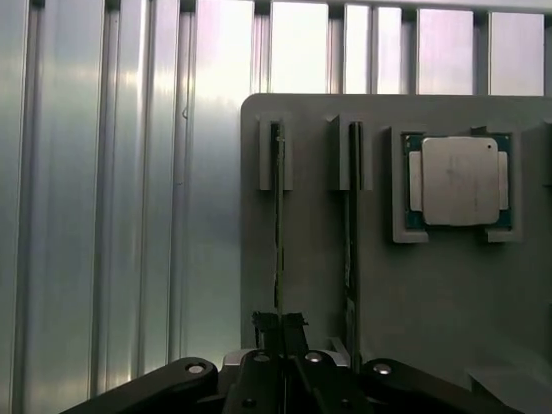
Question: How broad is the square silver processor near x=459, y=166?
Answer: 3.8 cm

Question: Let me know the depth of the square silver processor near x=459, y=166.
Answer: 18.8 cm

